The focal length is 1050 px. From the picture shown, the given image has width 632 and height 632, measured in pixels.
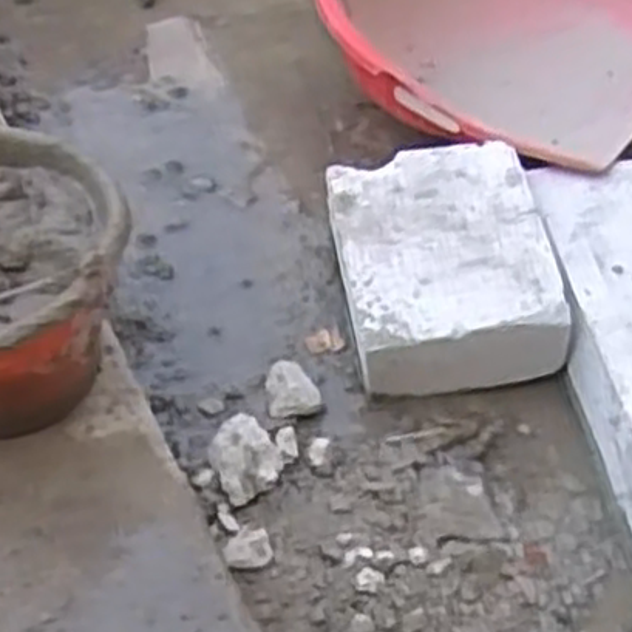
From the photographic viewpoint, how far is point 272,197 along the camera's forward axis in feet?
4.132

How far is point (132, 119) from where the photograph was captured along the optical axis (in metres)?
1.359

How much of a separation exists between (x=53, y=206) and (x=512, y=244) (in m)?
0.432

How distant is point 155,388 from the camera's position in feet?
3.432

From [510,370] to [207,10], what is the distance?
0.758m

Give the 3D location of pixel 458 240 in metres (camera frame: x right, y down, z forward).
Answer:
(0.141, -0.073, 1.041)

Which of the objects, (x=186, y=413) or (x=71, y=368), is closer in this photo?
(x=71, y=368)

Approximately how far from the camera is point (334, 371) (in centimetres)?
107.7

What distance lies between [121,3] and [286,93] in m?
0.293

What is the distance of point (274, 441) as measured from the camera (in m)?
1.006

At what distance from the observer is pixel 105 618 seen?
77.1 cm

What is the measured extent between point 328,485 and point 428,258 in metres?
0.241

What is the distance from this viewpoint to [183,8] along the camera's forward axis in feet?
4.992

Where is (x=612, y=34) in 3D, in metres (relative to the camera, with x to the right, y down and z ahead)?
(0.384, -0.359, 1.378)

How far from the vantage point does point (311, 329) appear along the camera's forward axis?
1109 mm

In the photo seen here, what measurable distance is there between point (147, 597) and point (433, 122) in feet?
2.124

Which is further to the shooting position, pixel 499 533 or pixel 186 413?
pixel 186 413

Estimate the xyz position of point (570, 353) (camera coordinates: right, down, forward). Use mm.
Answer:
(247, 37, 1005)

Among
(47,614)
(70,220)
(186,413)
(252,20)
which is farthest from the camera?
(252,20)

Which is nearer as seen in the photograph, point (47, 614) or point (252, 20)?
point (47, 614)

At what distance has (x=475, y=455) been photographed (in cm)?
98.9

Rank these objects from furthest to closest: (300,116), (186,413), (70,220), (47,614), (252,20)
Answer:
(252,20)
(300,116)
(186,413)
(70,220)
(47,614)

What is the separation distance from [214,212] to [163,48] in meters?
0.321
